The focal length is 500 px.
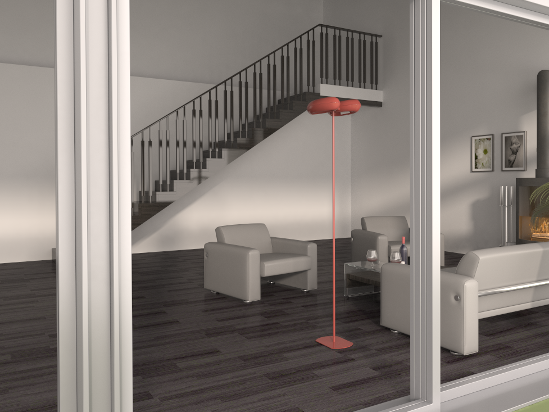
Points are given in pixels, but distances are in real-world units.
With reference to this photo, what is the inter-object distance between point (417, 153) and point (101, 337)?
5.67ft

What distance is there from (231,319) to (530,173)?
16.9ft

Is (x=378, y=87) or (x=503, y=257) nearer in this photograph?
(x=503, y=257)

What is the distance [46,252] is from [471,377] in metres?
6.80

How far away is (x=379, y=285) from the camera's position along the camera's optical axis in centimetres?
474

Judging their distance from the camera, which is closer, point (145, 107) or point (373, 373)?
point (373, 373)

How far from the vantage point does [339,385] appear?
296 centimetres

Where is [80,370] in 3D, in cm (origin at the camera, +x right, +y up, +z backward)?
(-65, -55, -168)

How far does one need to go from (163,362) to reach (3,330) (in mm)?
1645

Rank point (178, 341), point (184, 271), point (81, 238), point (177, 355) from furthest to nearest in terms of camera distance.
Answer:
point (184, 271) > point (178, 341) > point (177, 355) > point (81, 238)

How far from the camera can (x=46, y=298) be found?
5.18 metres

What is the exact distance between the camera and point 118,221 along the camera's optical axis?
1.67m

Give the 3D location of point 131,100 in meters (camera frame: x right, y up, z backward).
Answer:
(-2.41, 1.78, -8.35)

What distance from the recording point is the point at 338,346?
3.62 meters

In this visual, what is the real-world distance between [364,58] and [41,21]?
5888mm

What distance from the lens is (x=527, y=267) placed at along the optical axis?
3746 mm

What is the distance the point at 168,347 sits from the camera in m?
3.64

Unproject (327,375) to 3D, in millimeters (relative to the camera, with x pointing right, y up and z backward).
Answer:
(326, -1044, -3117)

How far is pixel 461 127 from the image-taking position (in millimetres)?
8202

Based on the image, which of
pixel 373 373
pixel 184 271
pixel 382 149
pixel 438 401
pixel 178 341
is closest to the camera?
pixel 438 401

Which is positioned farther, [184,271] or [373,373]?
[184,271]

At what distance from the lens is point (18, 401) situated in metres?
2.76

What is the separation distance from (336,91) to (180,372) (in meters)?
7.08
